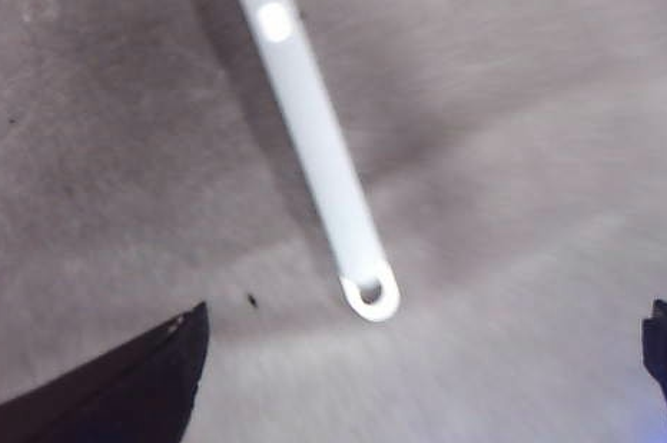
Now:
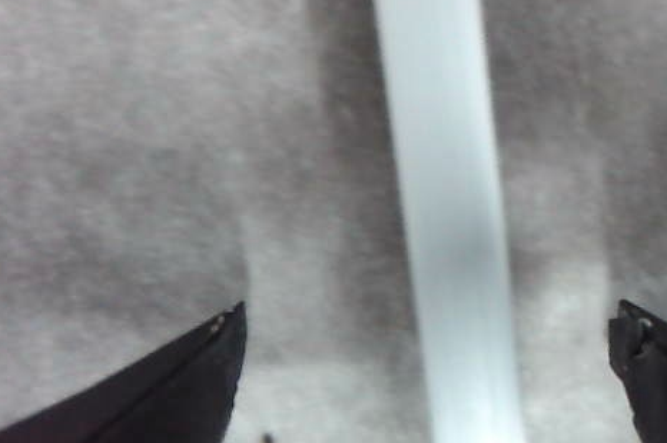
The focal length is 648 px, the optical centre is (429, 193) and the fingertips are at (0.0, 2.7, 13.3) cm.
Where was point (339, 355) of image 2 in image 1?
[279, 241]
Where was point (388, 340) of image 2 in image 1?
[305, 227]
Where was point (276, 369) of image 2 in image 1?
[248, 257]
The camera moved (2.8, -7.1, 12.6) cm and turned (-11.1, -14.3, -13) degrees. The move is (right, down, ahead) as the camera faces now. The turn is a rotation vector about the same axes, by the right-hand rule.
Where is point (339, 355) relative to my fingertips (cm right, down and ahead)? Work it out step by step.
Match in image 1: (279, 241)
Lens distortion: small
With the camera's turn undone = (279, 241) rotated by (11.1, 14.3, 13) degrees = (449, 100)
Shift in y = 100 - 355 = -255 px
Pixels from centre = 100 - 193 = -93 px
Depth = (focal length × move down - pixels from centre × move ahead) / shift = (648 × (-7.1) - (-93) × 12.6) / (-255) = (-4600.8 - (-1171.8)) / (-255) = -3429 / (-255) = 13.4 cm
Right of the camera = (x - centre x) × depth / focal length = (339 - 429) × 13.4 / 648 = -1.9 cm
Down from the camera = (y - centre y) × depth / focal length = (355 - 193) × 13.4 / 648 = 3.4 cm
From the fingertips = (right, down, depth) - fingertips = (-1.9, 3.4, 13.4) - (0.0, 2.7, 13.3) = (-1.9, 0.7, 0.1) cm
Is that point where the fingertips would close? yes
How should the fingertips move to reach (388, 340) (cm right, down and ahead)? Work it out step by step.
Match in image 1: (305, 227)
Lens distortion: small
With the camera's turn undone = (305, 227) rotated by (11.1, 14.3, 13) degrees = (477, 91)
Shift in y = 91 - 340 = -249 px
Pixels from centre = 91 - 193 = -102 px
Depth = (focal length × move down - pixels from centre × move ahead) / shift = (648 × (-7.1) - (-102) × 12.6) / (-249) = (-4600.8 - (-1285.2)) / (-249) = -3315.6 / (-249) = 13.3 cm
Right of the camera = (x - centre x) × depth / focal length = (388 - 429) × 13.3 / 648 = -0.8 cm
Down from the camera = (y - centre y) × depth / focal length = (340 - 193) × 13.3 / 648 = 3.0 cm
From the fingertips = (right, down, depth) - fingertips = (-0.8, 3.0, 13.3) - (0.0, 2.7, 13.3) = (-0.8, 0.3, 0.0) cm
Is that point where the fingertips would close? yes
